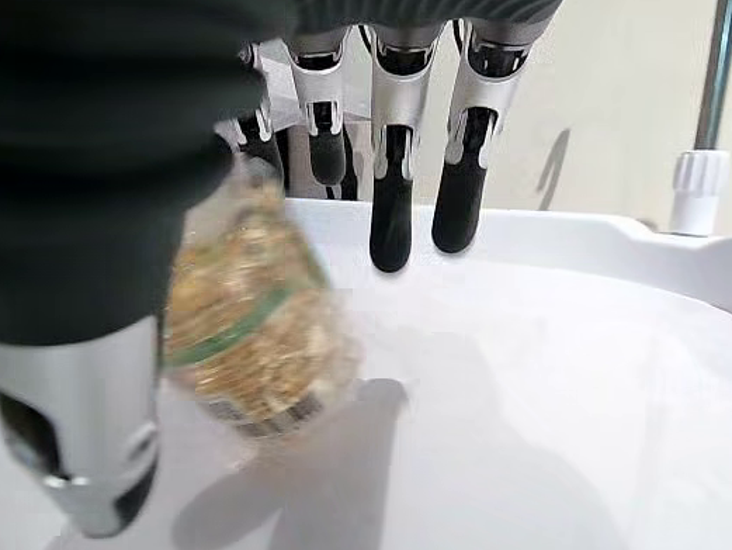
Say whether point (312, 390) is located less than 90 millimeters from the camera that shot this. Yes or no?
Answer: no
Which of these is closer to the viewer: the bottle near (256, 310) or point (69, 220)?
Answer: point (69, 220)
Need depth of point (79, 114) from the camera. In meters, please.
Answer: 0.041
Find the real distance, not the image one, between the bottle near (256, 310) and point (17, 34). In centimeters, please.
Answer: 7.4
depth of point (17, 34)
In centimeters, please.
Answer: 3.8
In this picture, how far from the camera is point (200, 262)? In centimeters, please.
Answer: 9.6
